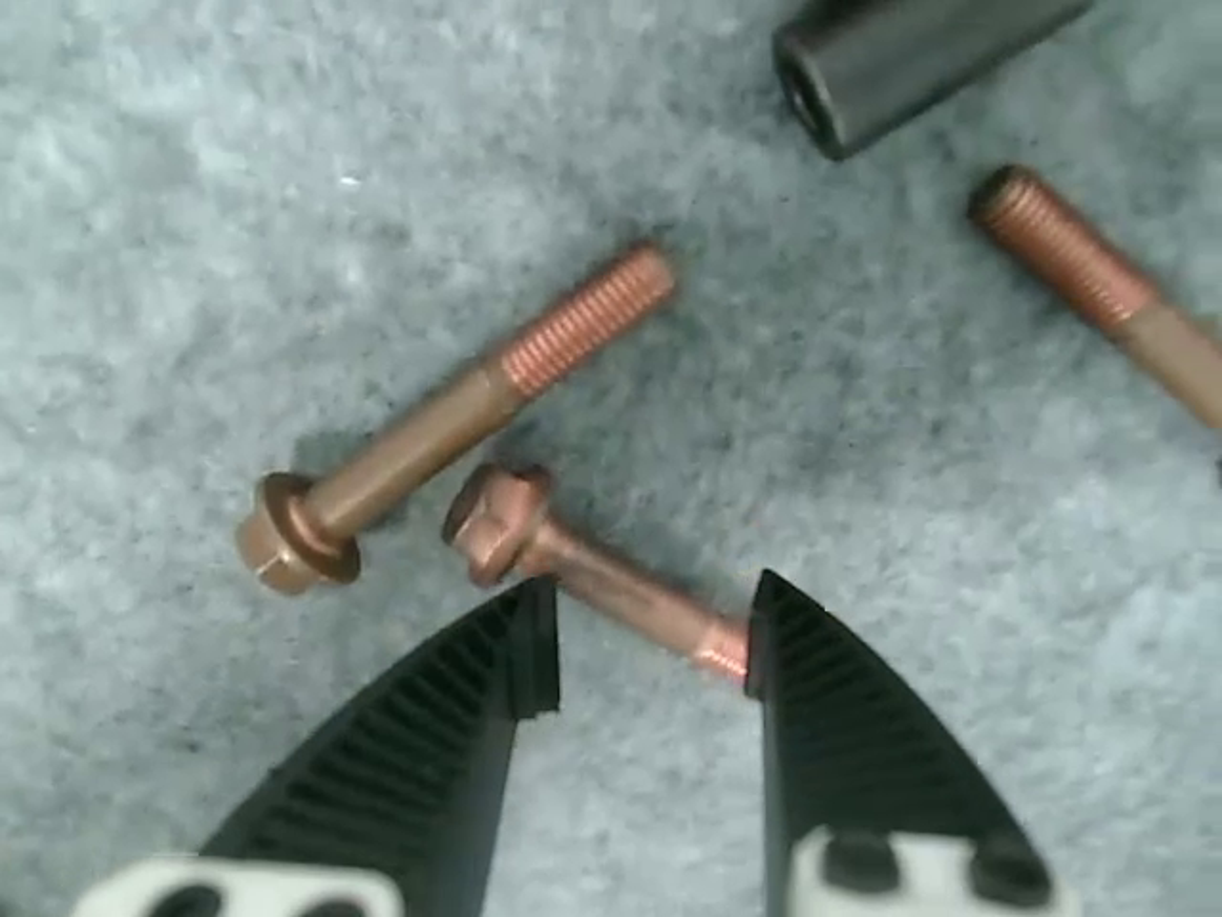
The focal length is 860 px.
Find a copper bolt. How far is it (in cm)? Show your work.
Location: (298, 533)
Endpoints: (248, 566), (630, 328)
Apparent size = √((630 - 248)² + (566 - 328)²) = 450 px
Real size ≈ 6.6 cm
Depth = focal length × real size / apparent size = 860 × 6.6 / 450 = 12.6 cm
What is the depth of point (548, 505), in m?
0.132
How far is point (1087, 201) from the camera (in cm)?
12.5
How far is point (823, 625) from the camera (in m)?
0.110
